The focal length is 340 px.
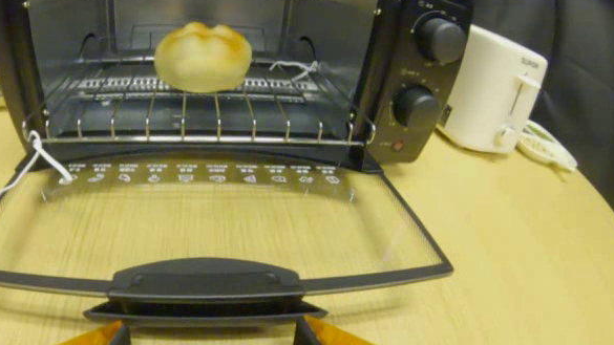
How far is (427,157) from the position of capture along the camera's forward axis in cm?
35.9

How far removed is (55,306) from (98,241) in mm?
57

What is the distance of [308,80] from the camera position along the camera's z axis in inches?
13.59

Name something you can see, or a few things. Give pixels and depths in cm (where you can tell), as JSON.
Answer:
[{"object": "wire rack", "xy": [187, 119]}, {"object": "black toaster oven", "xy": [417, 70], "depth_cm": 23.8}, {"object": "round golden bun", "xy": [204, 58], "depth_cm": 20.8}, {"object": "white appliance", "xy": [492, 89], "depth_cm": 34.3}, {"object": "white string", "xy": [37, 153]}]

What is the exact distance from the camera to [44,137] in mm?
196

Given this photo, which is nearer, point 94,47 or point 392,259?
point 392,259

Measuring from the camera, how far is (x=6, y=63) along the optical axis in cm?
14.7

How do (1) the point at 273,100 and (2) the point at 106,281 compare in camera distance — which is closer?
(2) the point at 106,281

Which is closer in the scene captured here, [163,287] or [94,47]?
[163,287]

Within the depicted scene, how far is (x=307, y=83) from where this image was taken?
34.1 cm

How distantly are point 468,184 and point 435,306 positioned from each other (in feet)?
0.598

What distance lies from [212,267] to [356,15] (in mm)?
234

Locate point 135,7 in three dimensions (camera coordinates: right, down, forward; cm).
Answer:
(-19.2, -24.2, 34.2)

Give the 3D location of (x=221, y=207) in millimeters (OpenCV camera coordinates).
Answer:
(-58, 27, 232)

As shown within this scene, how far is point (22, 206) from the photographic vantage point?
0.605ft

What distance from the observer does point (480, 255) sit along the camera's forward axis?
24.9 cm

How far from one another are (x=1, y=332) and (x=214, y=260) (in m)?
0.133

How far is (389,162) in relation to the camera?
300mm
